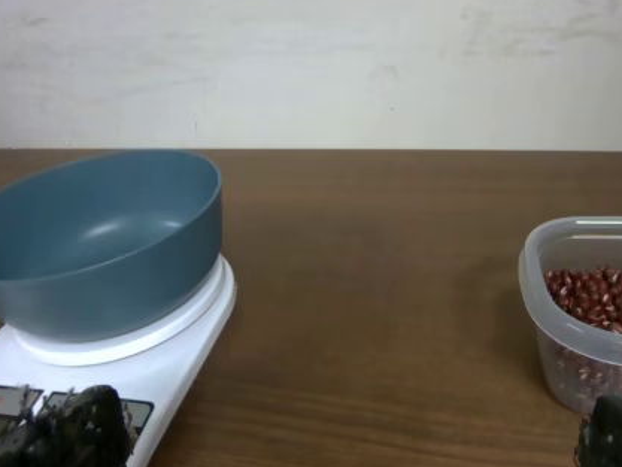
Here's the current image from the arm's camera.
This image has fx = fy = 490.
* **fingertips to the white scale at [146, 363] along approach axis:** 16.5 centimetres
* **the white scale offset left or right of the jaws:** left: 13.2 centimetres
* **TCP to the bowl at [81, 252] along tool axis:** 25.4 centimetres
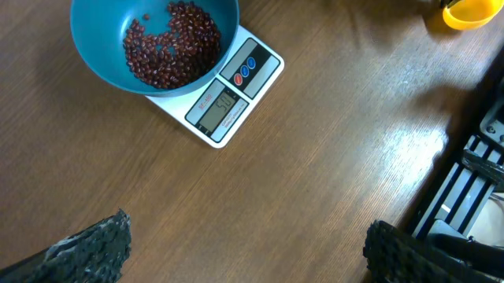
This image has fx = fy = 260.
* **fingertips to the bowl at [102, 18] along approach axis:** 25.0 centimetres
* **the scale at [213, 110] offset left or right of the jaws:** left: 5.1 centimetres
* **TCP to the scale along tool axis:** 24.2 centimetres
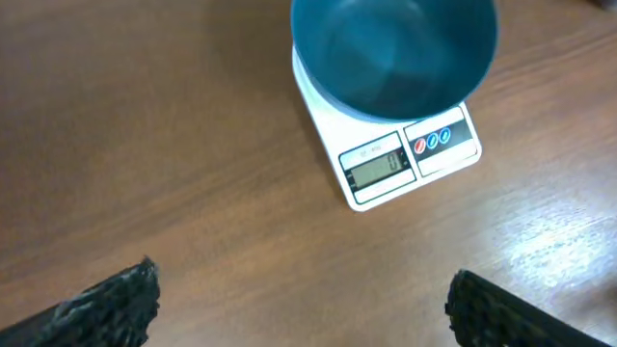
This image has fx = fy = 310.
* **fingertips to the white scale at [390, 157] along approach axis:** 22.5 centimetres
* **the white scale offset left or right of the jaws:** right: 8.4 centimetres
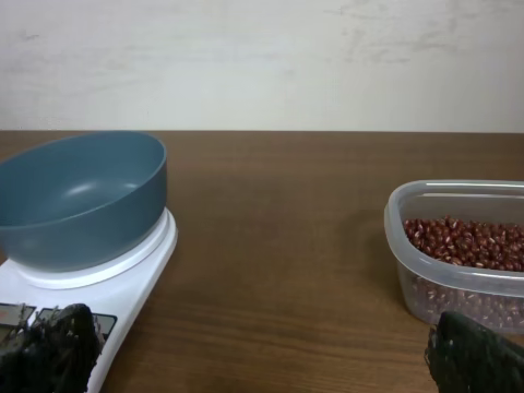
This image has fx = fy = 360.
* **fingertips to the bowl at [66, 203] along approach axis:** 25.7 centimetres
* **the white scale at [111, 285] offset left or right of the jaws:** left: 13.2 centimetres
